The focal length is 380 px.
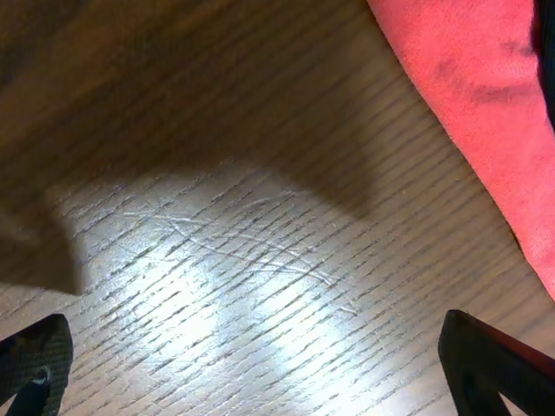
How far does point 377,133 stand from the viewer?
108 millimetres

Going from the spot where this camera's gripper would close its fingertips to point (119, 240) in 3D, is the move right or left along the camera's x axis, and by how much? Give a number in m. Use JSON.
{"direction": "left", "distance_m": 0.037}

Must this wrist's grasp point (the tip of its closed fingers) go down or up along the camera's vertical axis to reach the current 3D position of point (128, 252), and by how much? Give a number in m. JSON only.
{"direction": "up", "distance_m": 0.022}

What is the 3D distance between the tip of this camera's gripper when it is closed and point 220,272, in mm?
25

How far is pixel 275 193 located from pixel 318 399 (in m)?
0.08

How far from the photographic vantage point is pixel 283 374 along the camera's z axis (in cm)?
13.0

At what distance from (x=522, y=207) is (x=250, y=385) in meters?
0.11

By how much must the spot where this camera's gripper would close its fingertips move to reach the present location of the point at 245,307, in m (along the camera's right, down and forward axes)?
(-0.003, -0.003, 0.023)

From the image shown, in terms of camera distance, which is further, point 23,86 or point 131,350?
point 131,350

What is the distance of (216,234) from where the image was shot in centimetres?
10.7

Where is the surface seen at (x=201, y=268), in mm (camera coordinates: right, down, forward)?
(-22, 18, 110)

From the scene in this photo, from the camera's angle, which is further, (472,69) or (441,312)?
(441,312)

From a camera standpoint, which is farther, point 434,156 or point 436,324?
point 436,324

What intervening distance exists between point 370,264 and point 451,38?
0.223ft

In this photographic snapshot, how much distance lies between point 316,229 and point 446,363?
0.05m

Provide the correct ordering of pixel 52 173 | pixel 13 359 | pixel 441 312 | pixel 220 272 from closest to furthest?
pixel 13 359 < pixel 52 173 < pixel 220 272 < pixel 441 312

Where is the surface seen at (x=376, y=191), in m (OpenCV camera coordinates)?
(0.029, -0.005, 0.114)

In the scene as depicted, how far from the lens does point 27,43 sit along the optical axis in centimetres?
8.1

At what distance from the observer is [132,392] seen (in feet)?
0.39

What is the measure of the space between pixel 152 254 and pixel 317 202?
0.164 ft

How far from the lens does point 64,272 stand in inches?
3.96

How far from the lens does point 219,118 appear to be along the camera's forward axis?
9.7 centimetres

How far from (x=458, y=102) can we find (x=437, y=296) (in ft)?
0.22

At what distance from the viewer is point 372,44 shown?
0.10 m

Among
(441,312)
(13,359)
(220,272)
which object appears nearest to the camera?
(13,359)

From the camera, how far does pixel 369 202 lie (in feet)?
0.38

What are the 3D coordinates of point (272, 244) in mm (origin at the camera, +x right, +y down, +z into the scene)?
(-2, 11, 112)
